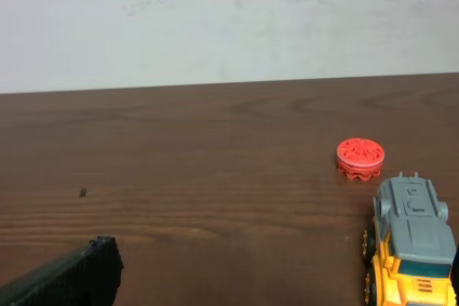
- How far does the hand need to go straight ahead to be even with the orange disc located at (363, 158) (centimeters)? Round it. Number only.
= 26
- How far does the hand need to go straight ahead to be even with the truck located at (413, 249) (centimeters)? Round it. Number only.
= 9
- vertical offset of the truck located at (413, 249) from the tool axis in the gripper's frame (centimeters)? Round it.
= 9 down
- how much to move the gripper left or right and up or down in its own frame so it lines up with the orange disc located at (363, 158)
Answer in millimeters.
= 90 right, 122 down
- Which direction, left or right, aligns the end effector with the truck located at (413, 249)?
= right
